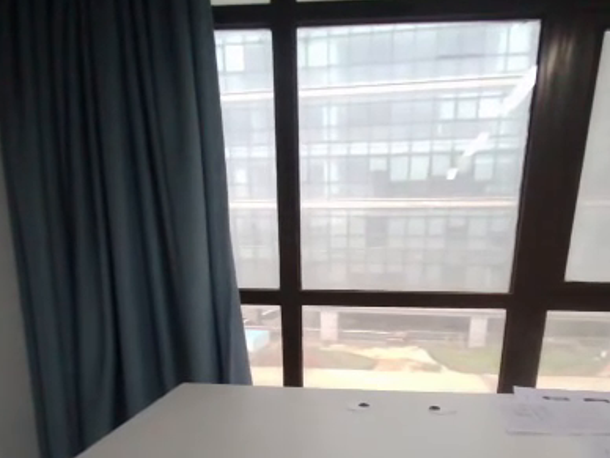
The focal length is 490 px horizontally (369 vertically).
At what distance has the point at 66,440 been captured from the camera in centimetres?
156.2

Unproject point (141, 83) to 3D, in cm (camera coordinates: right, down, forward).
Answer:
(-47.7, -53.6, 172.9)

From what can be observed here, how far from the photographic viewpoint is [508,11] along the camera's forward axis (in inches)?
68.73

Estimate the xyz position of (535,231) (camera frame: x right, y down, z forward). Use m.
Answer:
(0.735, 0.017, 1.580)

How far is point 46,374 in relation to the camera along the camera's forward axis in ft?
5.254

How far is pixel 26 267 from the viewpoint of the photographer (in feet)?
5.386

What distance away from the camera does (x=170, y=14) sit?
1.719 metres

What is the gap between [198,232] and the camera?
63.95 inches

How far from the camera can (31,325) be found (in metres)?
1.601

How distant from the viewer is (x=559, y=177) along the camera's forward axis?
5.225 ft

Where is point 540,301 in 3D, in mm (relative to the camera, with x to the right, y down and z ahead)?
(787, 313, 1567)

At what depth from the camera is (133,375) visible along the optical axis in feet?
5.223
